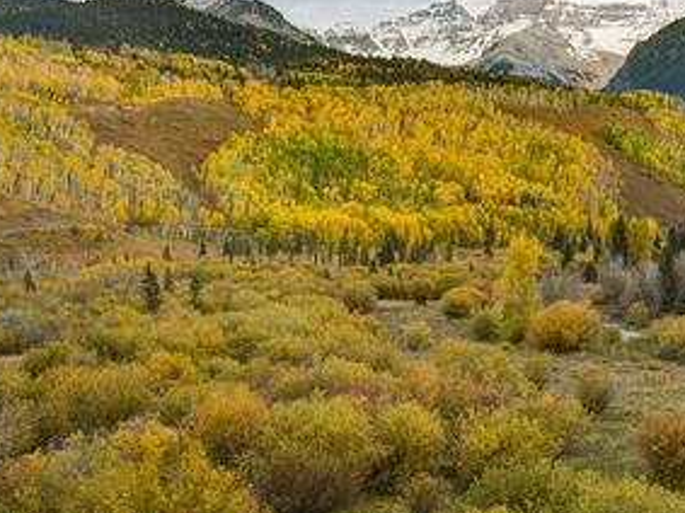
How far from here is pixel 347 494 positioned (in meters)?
25.7

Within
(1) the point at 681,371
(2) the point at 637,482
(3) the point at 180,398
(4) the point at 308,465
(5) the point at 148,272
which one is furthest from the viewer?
(5) the point at 148,272

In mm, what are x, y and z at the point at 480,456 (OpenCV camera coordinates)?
(4297, 6074, 26875)

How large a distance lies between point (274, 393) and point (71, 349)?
944cm

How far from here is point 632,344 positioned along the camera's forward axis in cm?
6244

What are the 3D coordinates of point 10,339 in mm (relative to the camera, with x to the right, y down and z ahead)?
(-13931, 3530, 43991)

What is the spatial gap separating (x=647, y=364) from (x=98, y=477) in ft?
138

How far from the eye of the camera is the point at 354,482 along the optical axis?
26.0 metres

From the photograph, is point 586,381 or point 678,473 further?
point 586,381

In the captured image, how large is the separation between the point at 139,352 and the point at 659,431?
22.2 metres

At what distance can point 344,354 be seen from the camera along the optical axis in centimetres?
4257

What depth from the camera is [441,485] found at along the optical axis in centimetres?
2445

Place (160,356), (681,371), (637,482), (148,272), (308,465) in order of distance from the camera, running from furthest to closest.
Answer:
(148,272), (681,371), (160,356), (308,465), (637,482)

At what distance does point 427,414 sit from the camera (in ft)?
95.8

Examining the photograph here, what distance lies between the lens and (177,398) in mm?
31605

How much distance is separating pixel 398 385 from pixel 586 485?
14997mm

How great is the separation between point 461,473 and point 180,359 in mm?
14544

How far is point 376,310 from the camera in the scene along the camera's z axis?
78.8 meters

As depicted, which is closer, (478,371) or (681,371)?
(478,371)

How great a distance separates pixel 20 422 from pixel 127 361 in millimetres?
10247

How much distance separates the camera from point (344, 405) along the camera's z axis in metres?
28.6

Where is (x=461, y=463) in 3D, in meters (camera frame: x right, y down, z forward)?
(3.77, 6.36, 27.36)
